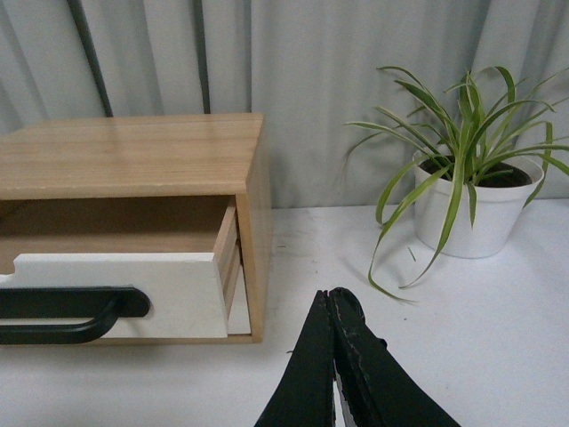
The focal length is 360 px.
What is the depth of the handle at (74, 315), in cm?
25.3
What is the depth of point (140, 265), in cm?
24.4
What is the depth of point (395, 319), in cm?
44.7
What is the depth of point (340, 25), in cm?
51.5
